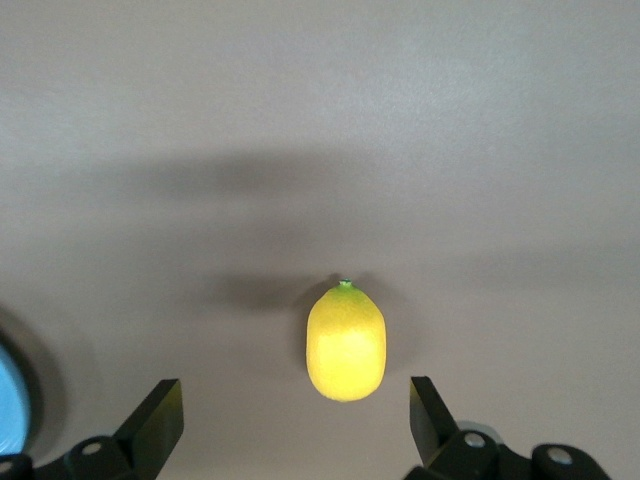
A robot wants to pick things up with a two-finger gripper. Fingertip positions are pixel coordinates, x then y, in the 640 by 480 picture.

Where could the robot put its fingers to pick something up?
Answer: [[294, 337], [399, 340]]

